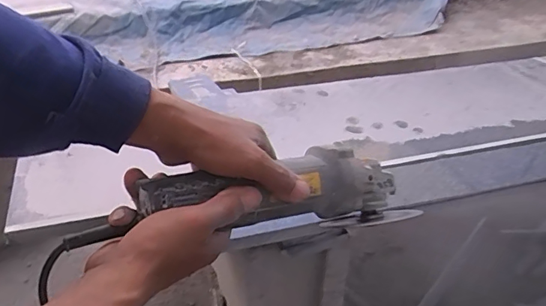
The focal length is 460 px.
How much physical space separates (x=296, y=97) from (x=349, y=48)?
1.015 meters

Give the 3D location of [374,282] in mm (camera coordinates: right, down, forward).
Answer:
(168, 215, 774)

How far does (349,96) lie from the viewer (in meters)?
0.816

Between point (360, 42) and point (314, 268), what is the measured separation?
1.325 meters

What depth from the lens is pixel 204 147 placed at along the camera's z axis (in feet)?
1.270

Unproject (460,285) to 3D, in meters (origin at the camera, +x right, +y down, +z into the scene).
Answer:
(0.306, 0.217, 0.772)

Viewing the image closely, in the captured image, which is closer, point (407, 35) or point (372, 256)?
point (372, 256)

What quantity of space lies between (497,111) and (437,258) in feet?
0.884

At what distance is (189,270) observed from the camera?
381 millimetres

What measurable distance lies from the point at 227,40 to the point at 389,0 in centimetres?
72.4

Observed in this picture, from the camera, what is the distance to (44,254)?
802mm

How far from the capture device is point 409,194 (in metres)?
0.574

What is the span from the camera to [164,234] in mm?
347

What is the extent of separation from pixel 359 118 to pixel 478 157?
0.578 ft

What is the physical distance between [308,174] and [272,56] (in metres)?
1.265

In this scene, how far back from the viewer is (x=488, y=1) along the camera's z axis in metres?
2.239

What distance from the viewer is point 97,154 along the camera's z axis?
2.020 feet

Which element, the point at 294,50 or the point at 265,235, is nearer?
the point at 265,235

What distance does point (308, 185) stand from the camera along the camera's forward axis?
440 mm

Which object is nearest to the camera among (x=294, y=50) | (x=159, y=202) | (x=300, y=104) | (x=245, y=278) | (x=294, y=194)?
(x=159, y=202)

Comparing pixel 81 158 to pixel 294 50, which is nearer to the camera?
pixel 81 158

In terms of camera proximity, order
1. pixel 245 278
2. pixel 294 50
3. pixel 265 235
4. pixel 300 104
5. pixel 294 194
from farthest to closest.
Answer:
pixel 294 50, pixel 300 104, pixel 245 278, pixel 265 235, pixel 294 194

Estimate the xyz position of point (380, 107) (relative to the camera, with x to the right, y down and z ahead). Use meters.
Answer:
(0.174, -0.074, 0.765)
